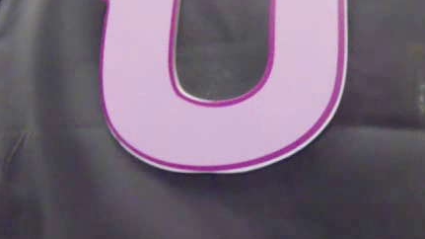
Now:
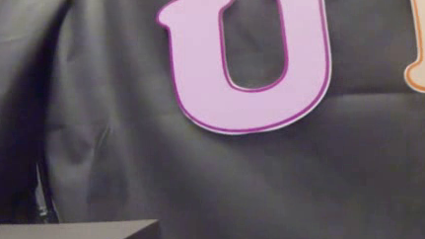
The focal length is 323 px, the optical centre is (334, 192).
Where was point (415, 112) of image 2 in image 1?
out of view
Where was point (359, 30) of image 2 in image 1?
[400, 20]
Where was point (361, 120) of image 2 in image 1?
[383, 171]
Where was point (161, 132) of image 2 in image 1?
[81, 155]
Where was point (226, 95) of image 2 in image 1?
[169, 106]
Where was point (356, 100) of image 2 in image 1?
[382, 137]
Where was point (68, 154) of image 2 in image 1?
out of view
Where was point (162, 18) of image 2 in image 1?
out of view
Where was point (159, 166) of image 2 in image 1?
[78, 203]
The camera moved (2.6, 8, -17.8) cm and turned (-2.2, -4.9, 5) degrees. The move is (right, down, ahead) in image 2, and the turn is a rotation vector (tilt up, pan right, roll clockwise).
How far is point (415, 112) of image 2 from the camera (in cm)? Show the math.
In image 1: out of view, so can't triangulate
Depth by eye ≈ 44.0 cm
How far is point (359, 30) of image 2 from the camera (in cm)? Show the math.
In image 1: (400, 20)
Lens distortion: too large to triangulate
Depth by eye ≈ 40.2 cm
